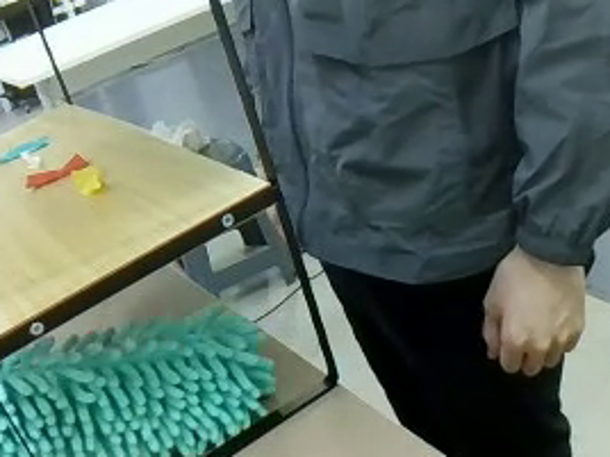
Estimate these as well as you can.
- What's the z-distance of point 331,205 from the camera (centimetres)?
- Close to 74.4 centimetres.
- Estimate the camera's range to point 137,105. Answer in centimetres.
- Looks like 340.3 centimetres.
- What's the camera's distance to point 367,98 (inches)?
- Roughly 25.7 inches.
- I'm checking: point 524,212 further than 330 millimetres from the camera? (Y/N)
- Y.
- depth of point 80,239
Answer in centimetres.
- About 50.0 centimetres from the camera.
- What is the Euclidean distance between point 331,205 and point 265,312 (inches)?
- ~64.3 inches
